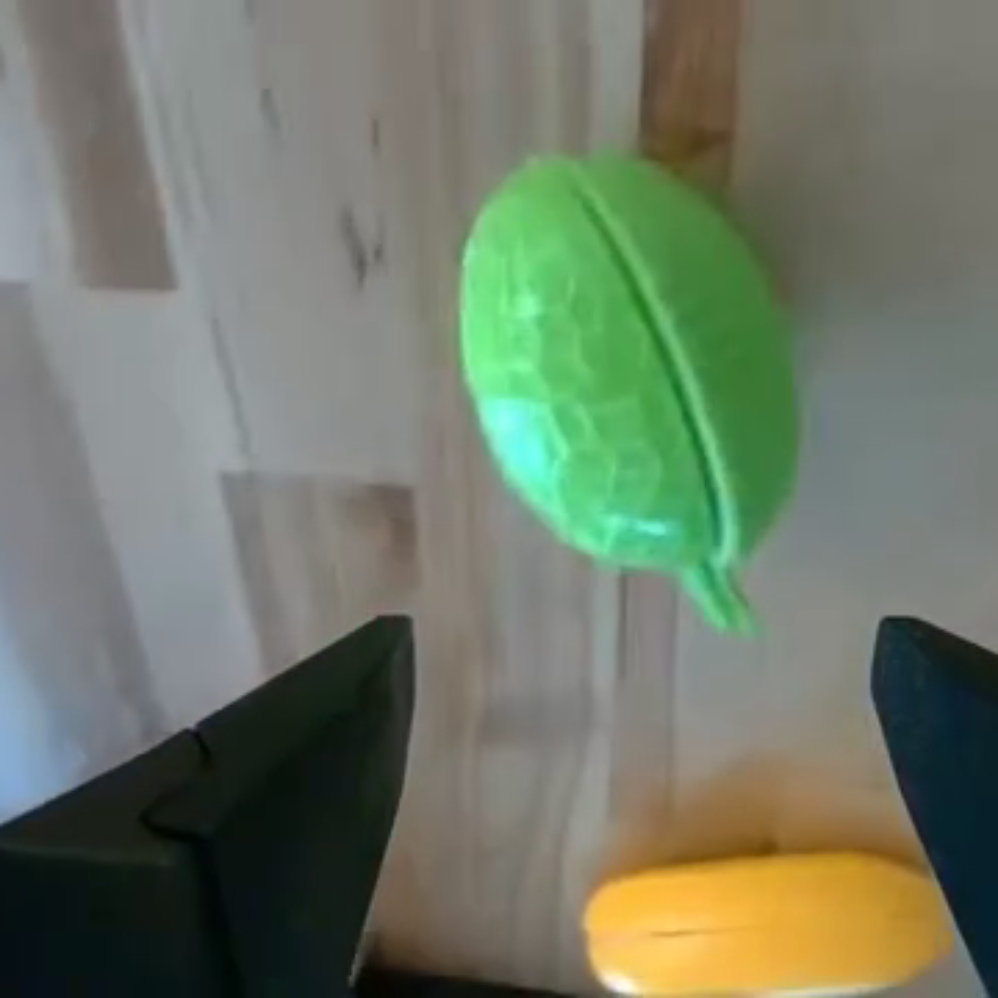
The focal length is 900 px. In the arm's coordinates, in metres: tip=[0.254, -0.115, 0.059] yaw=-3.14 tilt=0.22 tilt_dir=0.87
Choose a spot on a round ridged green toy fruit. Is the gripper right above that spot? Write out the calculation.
Round ridged green toy fruit: pixel (627, 395)
Where the gripper would land: (678, 549)
Offset right in the picture ≈ -0.008 m
Offset up in the picture ≈ 0.024 m
Picture right, in the arm's axes = (cos(yaw), sin(yaw)) = (cos(-3.14), sin(-3.14)) = (-1.000, -0.002)
Picture up, in the arm's axes = (-sin(yaw), cos(yaw)) = (0.002, -1.000)
Move = offset right × picture right + offset up × picture up = -0.008 × (-1.000, -0.002) + 0.024 × (0.002, -1.000) = (0.008, -0.024) m
Target = tip + move = (0.254, -0.115) + (0.008, -0.024) = (0.262, -0.139) m
Length of the move = √(0.008² + (-0.024)²) = 0.025 m
Lined up (within 0.02 m)? 0.025 ≥ 0.02, so no
